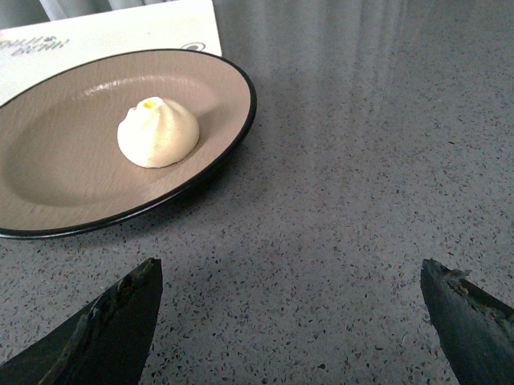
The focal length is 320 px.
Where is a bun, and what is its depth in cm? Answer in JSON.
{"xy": [158, 133], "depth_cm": 21.3}
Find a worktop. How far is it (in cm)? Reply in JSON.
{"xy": [361, 160], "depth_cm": 24.9}
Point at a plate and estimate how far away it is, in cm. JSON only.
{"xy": [49, 184], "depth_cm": 23.2}
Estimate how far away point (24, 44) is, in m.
0.515
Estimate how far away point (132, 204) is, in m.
0.178
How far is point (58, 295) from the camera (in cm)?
19.7
